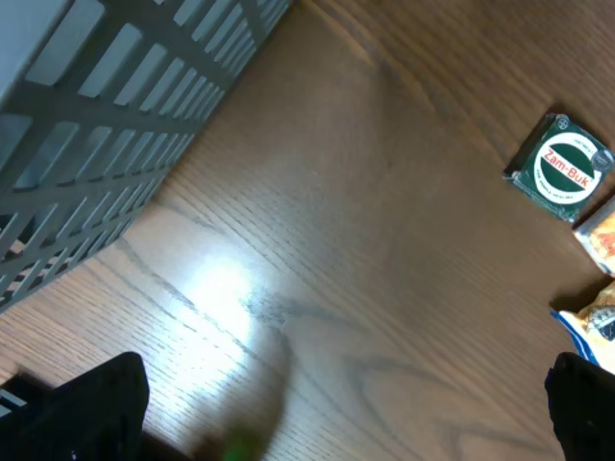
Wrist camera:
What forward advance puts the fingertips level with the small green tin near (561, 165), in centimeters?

Roughly 24.3 cm.

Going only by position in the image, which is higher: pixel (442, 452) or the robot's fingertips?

The robot's fingertips.

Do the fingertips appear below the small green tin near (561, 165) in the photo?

Yes.

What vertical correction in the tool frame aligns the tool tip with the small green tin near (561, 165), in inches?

Down 1.0 in.

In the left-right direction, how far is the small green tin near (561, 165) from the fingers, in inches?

Right 6.7 in.

